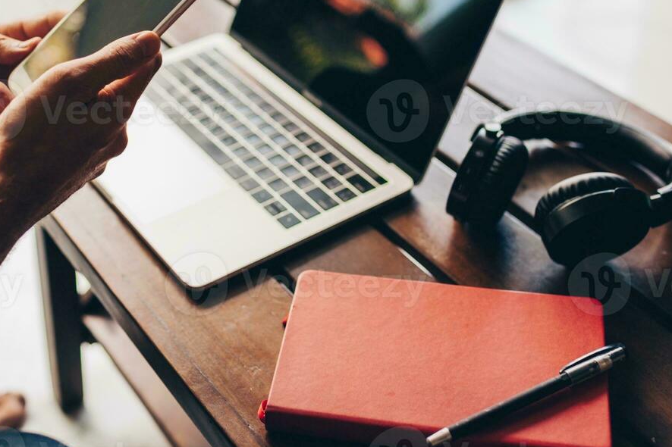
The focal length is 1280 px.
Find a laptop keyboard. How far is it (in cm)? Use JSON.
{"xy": [258, 139], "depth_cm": 102.3}
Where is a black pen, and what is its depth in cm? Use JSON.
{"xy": [535, 392], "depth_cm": 78.8}
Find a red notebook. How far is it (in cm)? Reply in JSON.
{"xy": [434, 361], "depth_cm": 82.2}
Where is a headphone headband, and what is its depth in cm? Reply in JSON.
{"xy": [609, 142], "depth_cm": 98.8}
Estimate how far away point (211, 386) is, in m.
0.833
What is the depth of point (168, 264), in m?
0.910
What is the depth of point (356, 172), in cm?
98.0
